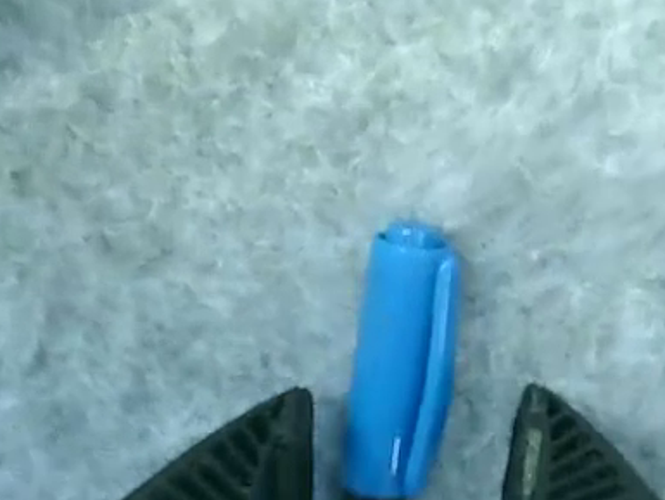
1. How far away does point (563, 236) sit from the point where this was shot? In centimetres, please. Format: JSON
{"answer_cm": 11.3}
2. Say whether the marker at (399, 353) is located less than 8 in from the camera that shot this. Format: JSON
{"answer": true}
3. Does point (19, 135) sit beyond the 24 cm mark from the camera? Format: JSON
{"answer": false}
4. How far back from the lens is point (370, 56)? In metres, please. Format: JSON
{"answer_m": 0.113}
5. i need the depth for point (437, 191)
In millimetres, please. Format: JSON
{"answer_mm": 115}
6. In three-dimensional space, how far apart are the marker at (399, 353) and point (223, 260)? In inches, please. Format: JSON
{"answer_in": 1.3}
